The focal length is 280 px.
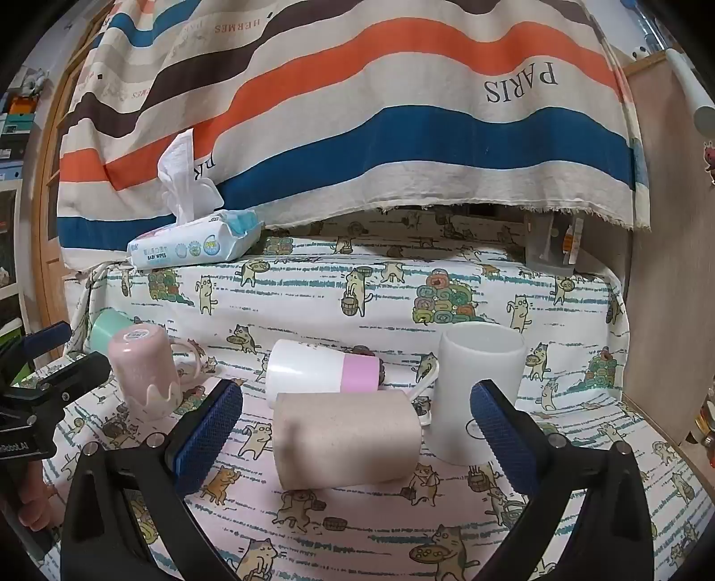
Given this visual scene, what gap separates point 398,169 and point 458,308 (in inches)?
6.47

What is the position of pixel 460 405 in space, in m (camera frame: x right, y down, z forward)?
(0.079, 0.081, 0.192)

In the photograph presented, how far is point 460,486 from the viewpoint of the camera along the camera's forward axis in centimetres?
17.5

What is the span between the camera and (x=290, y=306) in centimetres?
31.0

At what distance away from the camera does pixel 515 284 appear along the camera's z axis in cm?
28.5

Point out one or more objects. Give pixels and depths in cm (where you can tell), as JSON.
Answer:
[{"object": "wooden panel", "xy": [662, 268]}, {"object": "mint cup", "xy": [107, 329]}, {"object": "tall white mug", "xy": [460, 387], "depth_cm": 19.0}, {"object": "pink band", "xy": [360, 372]}, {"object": "pink cup", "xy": [145, 376], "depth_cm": 21.7}, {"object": "beige cup", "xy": [346, 436], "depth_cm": 16.5}]

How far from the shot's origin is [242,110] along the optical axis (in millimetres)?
308

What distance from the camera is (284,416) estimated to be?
0.171 metres

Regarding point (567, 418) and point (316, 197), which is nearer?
point (567, 418)

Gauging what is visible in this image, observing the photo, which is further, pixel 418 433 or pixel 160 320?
pixel 160 320

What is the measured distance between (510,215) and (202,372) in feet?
1.826

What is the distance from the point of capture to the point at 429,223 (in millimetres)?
435

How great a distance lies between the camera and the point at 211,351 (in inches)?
13.96

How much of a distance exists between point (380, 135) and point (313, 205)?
144 mm

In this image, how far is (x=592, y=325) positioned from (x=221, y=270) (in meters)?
0.516

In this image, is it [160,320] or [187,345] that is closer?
[187,345]

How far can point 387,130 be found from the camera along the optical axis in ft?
0.796

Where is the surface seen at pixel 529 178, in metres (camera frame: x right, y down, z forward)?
(0.203, -0.145, 0.254)
